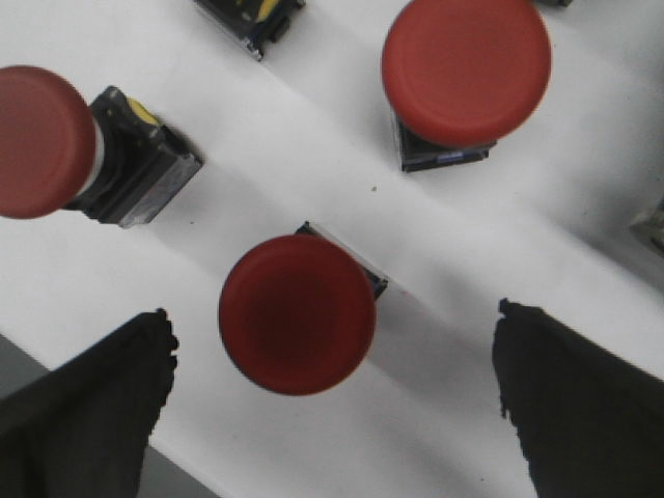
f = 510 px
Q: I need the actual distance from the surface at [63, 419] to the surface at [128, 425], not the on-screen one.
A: 0.023m
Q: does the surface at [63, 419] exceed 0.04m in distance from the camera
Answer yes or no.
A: Yes
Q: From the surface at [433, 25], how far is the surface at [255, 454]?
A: 0.165m
